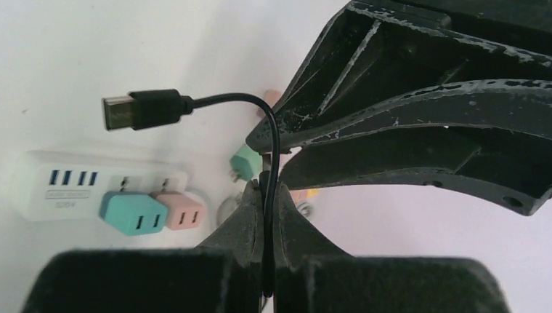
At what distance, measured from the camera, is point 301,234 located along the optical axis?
3.38 inches

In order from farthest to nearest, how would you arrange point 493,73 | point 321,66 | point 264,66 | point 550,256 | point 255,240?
point 550,256, point 264,66, point 321,66, point 493,73, point 255,240

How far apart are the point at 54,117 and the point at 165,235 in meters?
0.204

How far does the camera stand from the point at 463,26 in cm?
12.2

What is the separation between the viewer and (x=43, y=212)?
0.799ft

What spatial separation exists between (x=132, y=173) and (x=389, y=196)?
22.87 inches

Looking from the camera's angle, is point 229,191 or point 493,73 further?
point 229,191

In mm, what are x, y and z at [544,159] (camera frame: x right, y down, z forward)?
(110, 1, 128)

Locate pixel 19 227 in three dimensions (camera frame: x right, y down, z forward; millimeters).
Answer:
(-217, 60, 260)

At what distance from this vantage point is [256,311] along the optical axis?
0.061 metres

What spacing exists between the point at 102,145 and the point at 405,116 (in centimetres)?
28.2

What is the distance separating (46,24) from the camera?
234 mm

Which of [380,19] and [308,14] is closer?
[380,19]

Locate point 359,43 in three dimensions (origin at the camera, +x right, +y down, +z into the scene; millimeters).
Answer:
(40, -54, 150)

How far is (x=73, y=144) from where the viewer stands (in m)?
0.277

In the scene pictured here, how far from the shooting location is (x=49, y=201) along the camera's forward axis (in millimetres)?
245

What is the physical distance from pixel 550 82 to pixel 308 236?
0.270ft

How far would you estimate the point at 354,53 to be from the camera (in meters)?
0.136

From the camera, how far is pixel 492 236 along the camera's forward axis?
2.030ft

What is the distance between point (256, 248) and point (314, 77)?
0.100 meters

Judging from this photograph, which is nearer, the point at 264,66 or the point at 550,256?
the point at 264,66

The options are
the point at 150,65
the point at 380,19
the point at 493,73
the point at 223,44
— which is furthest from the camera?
the point at 223,44

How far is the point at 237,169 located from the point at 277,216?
0.376m
